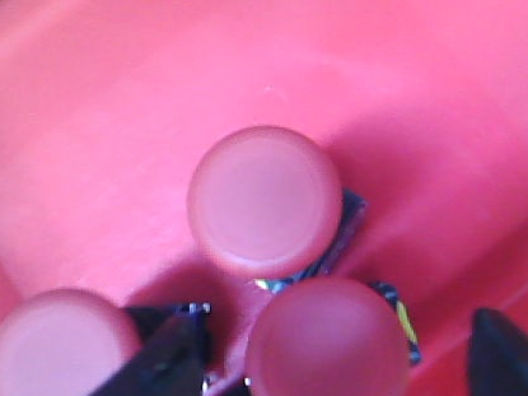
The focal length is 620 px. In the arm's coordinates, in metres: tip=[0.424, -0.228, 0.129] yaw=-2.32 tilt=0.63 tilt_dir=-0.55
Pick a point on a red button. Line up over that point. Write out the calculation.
Red button: at (327, 350)
Where the gripper would land: (353, 359)
Offset right in the picture ≈ -0.006 m
Offset up in the picture ≈ 0.002 m
Picture right, in the arm's axes = (cos(yaw), sin(yaw)) = (cos(-2.32), sin(-2.32)) = (-0.681, -0.732)
Picture up, in the arm's axes = (-sin(yaw), cos(yaw)) = (0.732, -0.681)
Move = offset right × picture right + offset up × picture up = -0.006 × (-0.681, -0.732) + 0.002 × (0.732, -0.681) = (0.006, 0.003) m
Goal = tip + move = (0.424, -0.228) + (0.006, 0.003) = (0.430, -0.225) m
Length of the move = √(0.006² + 0.003²) = 0.007 m
Already lined up (within 0.02 m)? 0.007 < 0.02, so yes
